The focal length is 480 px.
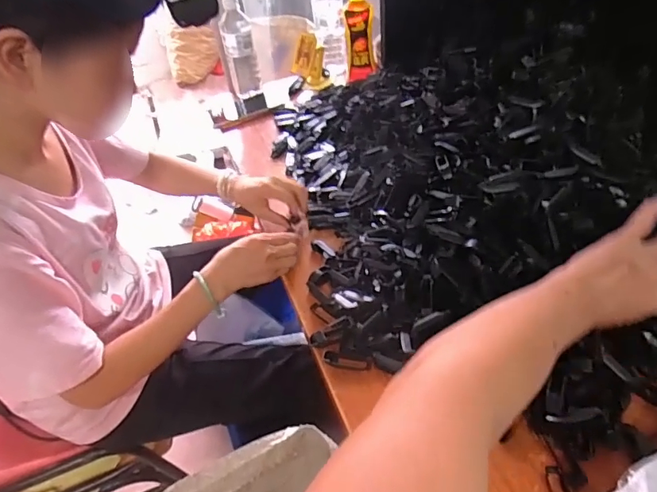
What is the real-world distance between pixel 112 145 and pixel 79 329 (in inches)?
12.19

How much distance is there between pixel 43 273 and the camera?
0.527 meters

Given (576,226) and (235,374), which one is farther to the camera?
(235,374)

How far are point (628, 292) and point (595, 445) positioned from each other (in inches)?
6.08

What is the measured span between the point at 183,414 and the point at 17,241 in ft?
1.185

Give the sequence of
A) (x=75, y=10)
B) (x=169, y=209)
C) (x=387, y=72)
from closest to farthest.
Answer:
1. (x=75, y=10)
2. (x=387, y=72)
3. (x=169, y=209)

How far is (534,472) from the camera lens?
465mm

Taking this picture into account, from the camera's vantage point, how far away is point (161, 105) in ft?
8.452

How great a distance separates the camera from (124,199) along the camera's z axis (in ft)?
6.335

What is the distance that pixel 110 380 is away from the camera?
60.2 centimetres

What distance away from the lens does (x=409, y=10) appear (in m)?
0.887

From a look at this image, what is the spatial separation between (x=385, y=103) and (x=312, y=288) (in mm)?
367

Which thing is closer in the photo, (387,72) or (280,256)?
(280,256)

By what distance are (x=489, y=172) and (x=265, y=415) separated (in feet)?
1.693

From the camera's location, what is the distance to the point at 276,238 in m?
0.662

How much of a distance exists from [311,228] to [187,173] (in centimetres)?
25.4

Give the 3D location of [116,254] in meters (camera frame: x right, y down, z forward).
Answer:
(-0.346, 0.014, 0.787)

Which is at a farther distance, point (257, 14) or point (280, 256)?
point (257, 14)

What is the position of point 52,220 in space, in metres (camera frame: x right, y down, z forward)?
(-0.323, -0.030, 0.566)

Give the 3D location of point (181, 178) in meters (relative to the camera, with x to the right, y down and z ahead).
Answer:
(-0.256, -0.118, 0.835)

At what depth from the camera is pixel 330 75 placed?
3.711 feet

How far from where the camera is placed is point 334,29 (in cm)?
108.4

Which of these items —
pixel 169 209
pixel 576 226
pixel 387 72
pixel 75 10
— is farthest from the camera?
pixel 169 209
